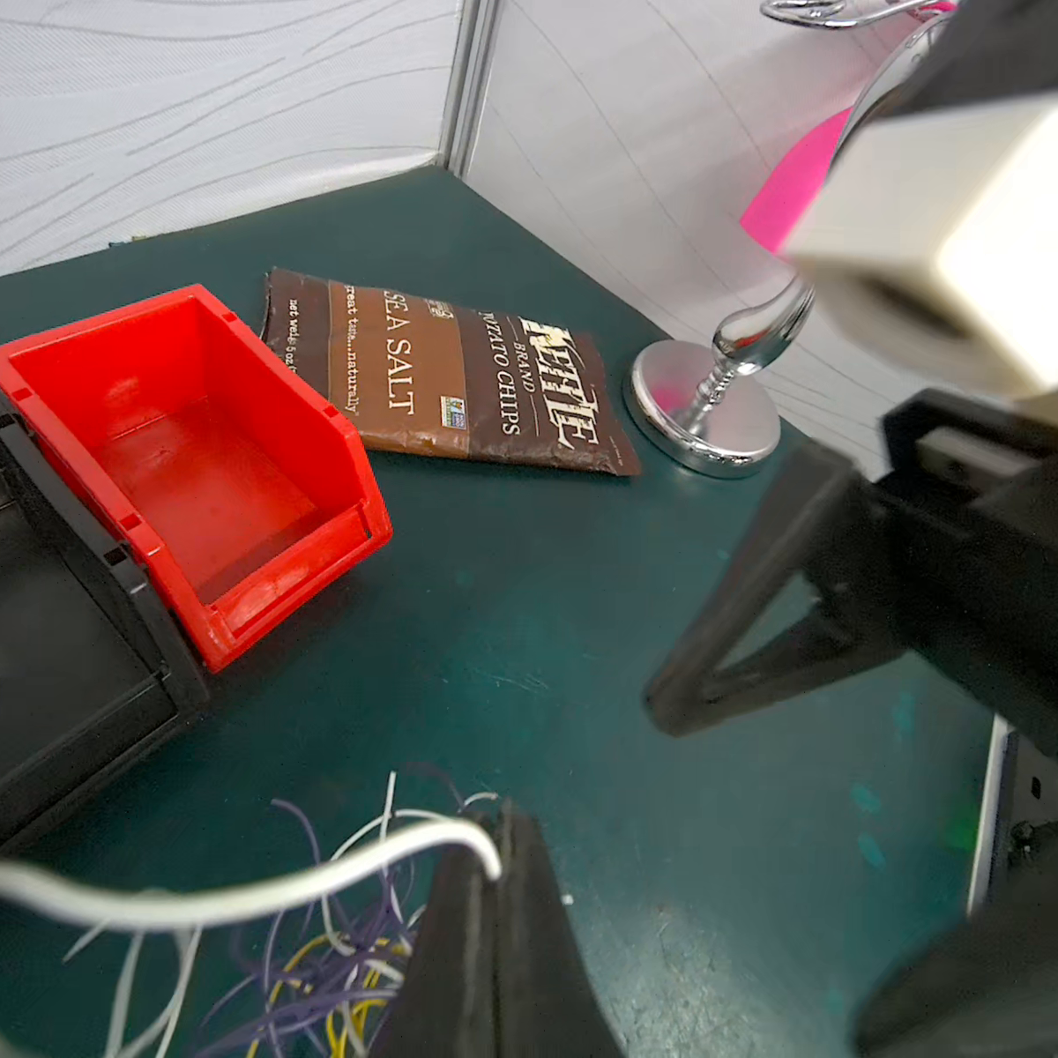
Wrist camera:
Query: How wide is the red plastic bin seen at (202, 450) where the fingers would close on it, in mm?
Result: around 120 mm
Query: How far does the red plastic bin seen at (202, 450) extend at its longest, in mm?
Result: around 179 mm
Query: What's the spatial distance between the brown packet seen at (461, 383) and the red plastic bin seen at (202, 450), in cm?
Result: around 18.2 cm
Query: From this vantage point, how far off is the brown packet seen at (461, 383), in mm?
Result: around 444 mm
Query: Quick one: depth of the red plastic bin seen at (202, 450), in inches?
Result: around 14.7 in
